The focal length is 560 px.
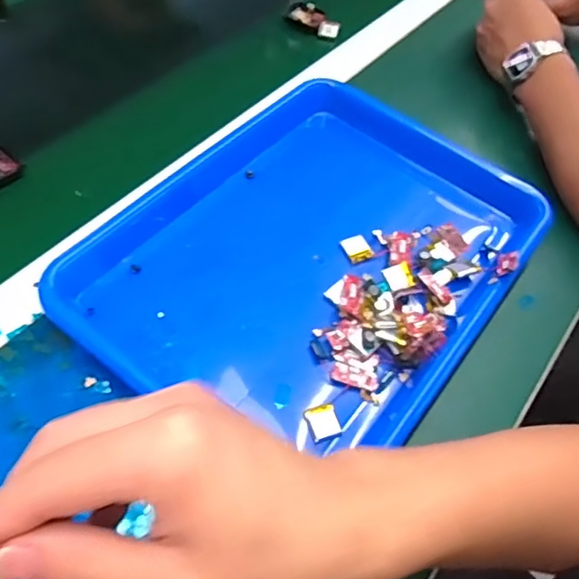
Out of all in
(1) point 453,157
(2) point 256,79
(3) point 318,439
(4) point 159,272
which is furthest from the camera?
(2) point 256,79

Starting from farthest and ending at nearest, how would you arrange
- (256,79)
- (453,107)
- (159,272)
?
1. (256,79)
2. (453,107)
3. (159,272)

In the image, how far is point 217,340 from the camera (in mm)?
387

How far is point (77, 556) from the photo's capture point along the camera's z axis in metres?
0.179

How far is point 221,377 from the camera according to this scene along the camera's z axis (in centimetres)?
37.0

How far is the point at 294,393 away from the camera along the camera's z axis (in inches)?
14.42

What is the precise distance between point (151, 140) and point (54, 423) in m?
0.537

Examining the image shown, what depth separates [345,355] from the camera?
1.263 feet

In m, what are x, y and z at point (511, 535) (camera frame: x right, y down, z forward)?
(0.096, 0.107, 0.245)

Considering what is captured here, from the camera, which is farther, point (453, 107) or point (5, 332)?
point (453, 107)

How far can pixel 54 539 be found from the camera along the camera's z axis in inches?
7.05

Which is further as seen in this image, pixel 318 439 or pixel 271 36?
pixel 271 36

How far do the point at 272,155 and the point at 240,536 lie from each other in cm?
36.7

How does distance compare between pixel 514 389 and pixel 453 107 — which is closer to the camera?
pixel 514 389

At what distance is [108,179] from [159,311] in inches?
13.79

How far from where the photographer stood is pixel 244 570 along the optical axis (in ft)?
0.583

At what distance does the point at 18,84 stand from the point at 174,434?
59.9 cm

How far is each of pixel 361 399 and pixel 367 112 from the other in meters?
0.273

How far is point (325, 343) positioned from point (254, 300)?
2.46 inches

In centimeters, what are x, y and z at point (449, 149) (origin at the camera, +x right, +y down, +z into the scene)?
(13.9, -12.1, 48.7)

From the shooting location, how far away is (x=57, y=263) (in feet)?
1.233

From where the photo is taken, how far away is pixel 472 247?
1.444 feet

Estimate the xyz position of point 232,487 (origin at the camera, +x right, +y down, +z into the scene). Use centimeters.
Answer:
(-1.8, 6.3, 17.7)
